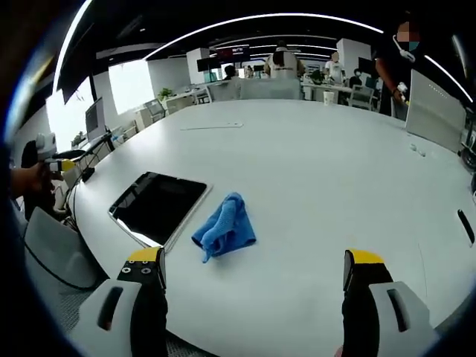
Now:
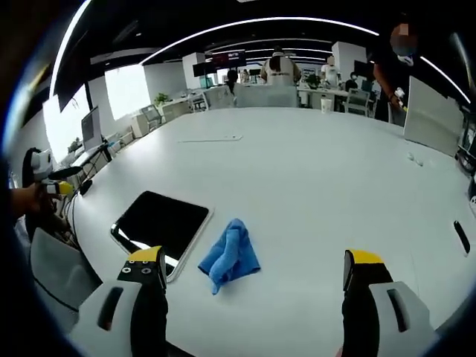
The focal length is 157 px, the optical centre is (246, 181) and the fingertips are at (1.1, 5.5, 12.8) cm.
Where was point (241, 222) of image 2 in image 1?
[239, 195]
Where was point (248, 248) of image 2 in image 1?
[244, 219]
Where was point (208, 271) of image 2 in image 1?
[201, 240]
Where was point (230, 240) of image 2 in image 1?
[226, 209]
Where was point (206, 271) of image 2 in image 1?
[199, 242]
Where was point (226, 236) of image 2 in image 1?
[222, 207]
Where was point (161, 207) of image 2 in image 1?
[160, 185]
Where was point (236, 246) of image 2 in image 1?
[232, 216]
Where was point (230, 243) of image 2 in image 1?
[226, 212]
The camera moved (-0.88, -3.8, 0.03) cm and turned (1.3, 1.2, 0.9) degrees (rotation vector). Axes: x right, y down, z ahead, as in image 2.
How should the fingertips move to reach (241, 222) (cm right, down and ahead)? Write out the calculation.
Same point in image 1: (239, 195)
Lens distortion: too large to triangulate
Depth ~ 24.1 cm
Right of the camera ~ -0.8 cm
Down from the camera ~ 6.6 cm
Offset = (right, down, depth) - fingertips = (-0.8, 6.6, 24.1) - (1.1, 5.5, 12.8) = (-1.9, 1.1, 11.3) cm
Would the fingertips close on that exact spot? no
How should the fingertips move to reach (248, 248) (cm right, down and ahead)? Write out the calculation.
Same point in image 1: (244, 219)
Lens distortion: too large to triangulate
Depth ~ 21.5 cm
Right of the camera ~ 0.3 cm
Down from the camera ~ 9.8 cm
Offset = (right, down, depth) - fingertips = (0.3, 9.8, 21.5) - (1.1, 5.5, 12.8) = (-0.8, 4.3, 8.7) cm
Would the fingertips close on that exact spot? no
